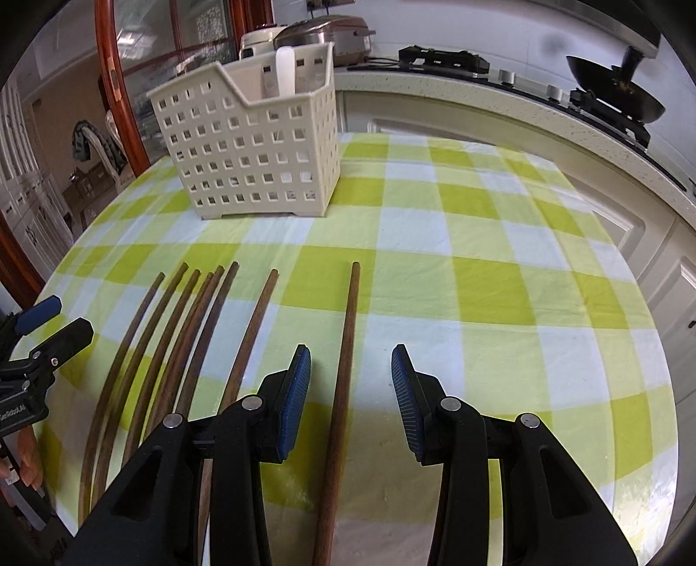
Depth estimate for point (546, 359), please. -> Approximately 12.8 centimetres.
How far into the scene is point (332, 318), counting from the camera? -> Approximately 16.0 centimetres.
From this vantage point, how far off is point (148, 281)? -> Approximately 19.3 centimetres.
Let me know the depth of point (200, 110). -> Approximately 15.1 centimetres.
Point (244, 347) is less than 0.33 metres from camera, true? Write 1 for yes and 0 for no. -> 1
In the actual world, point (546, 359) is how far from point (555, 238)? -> Approximately 13.7 centimetres.
